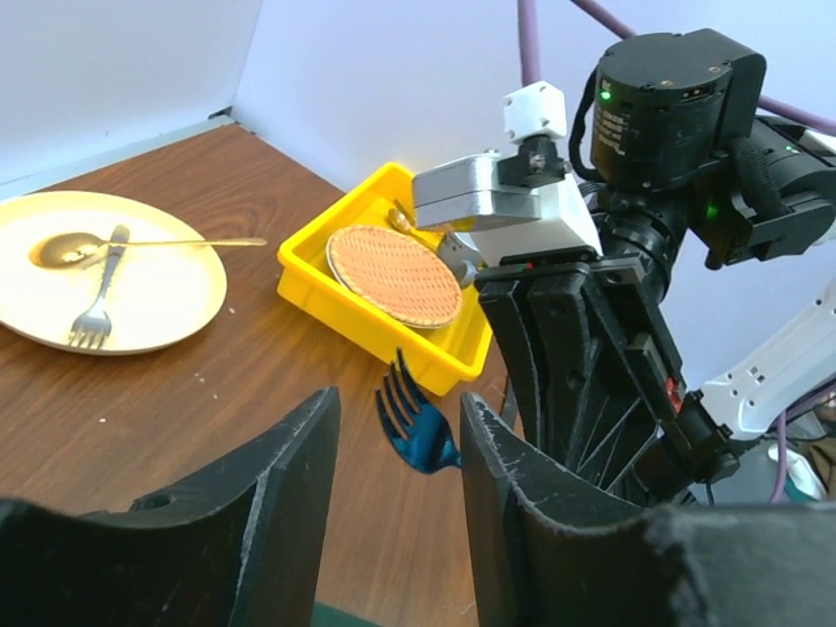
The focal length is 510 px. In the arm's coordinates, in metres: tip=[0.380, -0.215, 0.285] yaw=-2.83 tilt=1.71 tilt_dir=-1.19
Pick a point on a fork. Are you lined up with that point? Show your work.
Fork: at (422, 440)
Going straight down, the gripper lands: below the picture
Offset right in the picture ≈ 0.023 m
Offset up in the picture ≈ 0.014 m
Picture right, in the arm's axes = (cos(yaw), sin(yaw)) = (cos(-2.83), sin(-2.83)) = (-0.952, -0.307)
Picture up, in the arm's axes = (-sin(yaw), cos(yaw)) = (0.307, -0.952)
Move = offset right × picture right + offset up × picture up = 0.023 × (-0.952, -0.307) + 0.014 × (0.307, -0.952) = (-0.018, -0.020) m
Goal = tip + move = (0.380, -0.215) + (-0.018, -0.020) = (0.362, -0.235) m
Length of the move = √((-0.018)² + (-0.020)²) = 0.027 m
Lined up (within 0.02 m)? 0.027 ≥ 0.02, so no
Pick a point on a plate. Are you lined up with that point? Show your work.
Plate: at (166, 293)
Going straight down, the gripper lands: below the picture
Offset right in the picture ≈ -0.133 m
Offset up in the picture ≈ 0.286 m
Picture right, in the arm's axes = (cos(yaw), sin(yaw)) = (cos(-2.83), sin(-2.83)) = (-0.952, -0.307)
Picture up, in the arm's axes = (-sin(yaw), cos(yaw)) = (0.307, -0.952)
Move = offset right × picture right + offset up × picture up = -0.133 × (-0.952, -0.307) + 0.286 × (0.307, -0.952) = (0.214, -0.231) m
Goal = tip + move = (0.380, -0.215) + (0.214, -0.231) = (0.594, -0.446) m
Length of the move = √(0.214² + (-0.231)²) = 0.315 m
Lined up (within 0.02 m)? 0.315 ≥ 0.02, so no
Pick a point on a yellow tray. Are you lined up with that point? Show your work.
Yellow tray: at (446, 355)
Going straight down, the gripper lands: below the picture
Offset right in the picture ≈ 0.141 m
Offset up in the picture ≈ 0.285 m
Picture right, in the arm's axes = (cos(yaw), sin(yaw)) = (cos(-2.83), sin(-2.83)) = (-0.952, -0.307)
Picture up, in the arm's axes = (-sin(yaw), cos(yaw)) = (0.307, -0.952)
Move = offset right × picture right + offset up × picture up = 0.141 × (-0.952, -0.307) + 0.285 × (0.307, -0.952) = (-0.047, -0.315) m
Goal = tip + move = (0.380, -0.215) + (-0.047, -0.315) = (0.333, -0.530) m
Length of the move = √((-0.047)² + (-0.315)²) = 0.318 m
Lined up (within 0.02 m)? 0.318 ≥ 0.02, so no
